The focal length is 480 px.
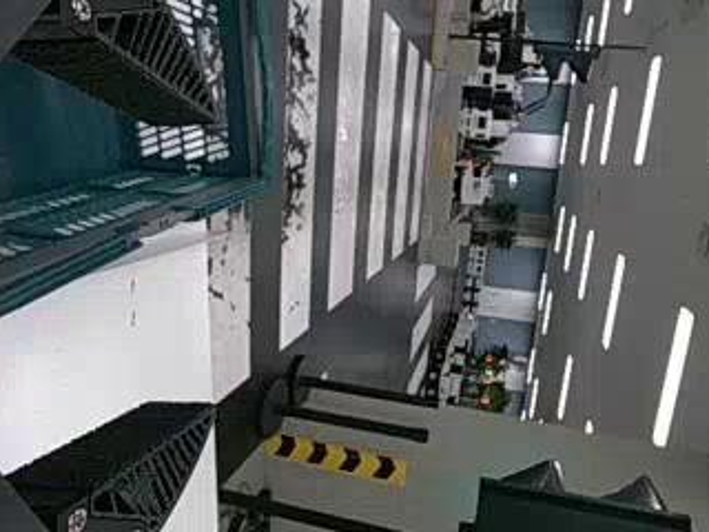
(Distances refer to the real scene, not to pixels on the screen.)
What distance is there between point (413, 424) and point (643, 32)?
6.206m

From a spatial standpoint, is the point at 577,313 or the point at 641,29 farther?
the point at 577,313

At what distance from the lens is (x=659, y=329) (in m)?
4.235

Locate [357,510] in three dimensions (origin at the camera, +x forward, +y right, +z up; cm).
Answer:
(261.4, 2.3, -133.3)

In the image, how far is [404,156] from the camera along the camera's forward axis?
16.762 feet

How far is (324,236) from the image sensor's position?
10.420ft

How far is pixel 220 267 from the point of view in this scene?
2.088m

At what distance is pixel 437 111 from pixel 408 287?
102.01 inches

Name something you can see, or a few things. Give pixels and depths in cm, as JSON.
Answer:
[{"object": "crate", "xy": [260, 109], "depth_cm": 45.7}]

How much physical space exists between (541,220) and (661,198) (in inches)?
339.60

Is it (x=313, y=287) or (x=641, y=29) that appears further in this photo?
(x=641, y=29)

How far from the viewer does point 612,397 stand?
17.763 ft

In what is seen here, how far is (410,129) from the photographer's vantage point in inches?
207.24

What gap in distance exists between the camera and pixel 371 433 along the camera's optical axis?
107.64 inches

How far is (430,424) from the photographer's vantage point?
296.4cm

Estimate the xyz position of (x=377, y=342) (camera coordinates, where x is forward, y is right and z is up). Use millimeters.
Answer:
(4959, 251, -789)

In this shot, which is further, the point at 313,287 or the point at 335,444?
the point at 313,287

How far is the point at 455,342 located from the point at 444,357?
3.984 feet
